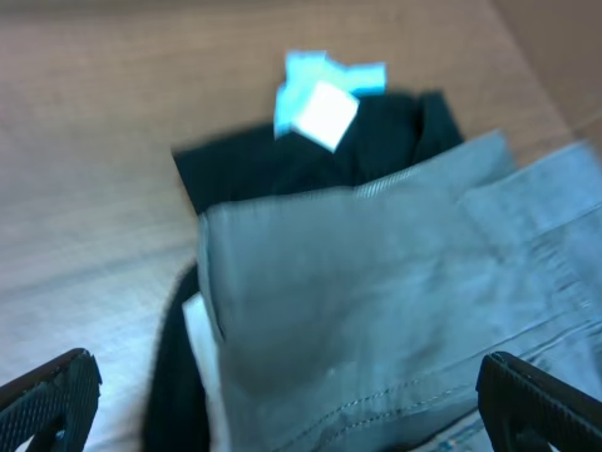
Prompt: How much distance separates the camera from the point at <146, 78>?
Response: About 10.0 inches.

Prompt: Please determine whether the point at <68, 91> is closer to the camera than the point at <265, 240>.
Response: No.

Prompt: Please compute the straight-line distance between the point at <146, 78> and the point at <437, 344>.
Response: About 8.9 inches.

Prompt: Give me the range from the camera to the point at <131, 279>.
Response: About 8.3 inches.

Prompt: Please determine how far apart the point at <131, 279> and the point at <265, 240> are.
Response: About 3.6 inches.

